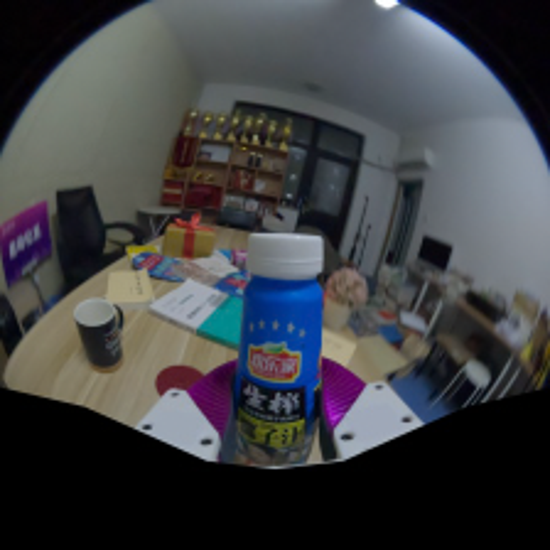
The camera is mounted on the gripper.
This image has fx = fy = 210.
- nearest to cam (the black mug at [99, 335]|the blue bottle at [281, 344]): blue bottle
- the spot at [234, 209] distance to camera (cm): 238.8
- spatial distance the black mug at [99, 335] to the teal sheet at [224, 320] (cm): 29.0
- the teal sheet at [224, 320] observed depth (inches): 18.6
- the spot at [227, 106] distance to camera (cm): 267.2
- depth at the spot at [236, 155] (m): 2.915
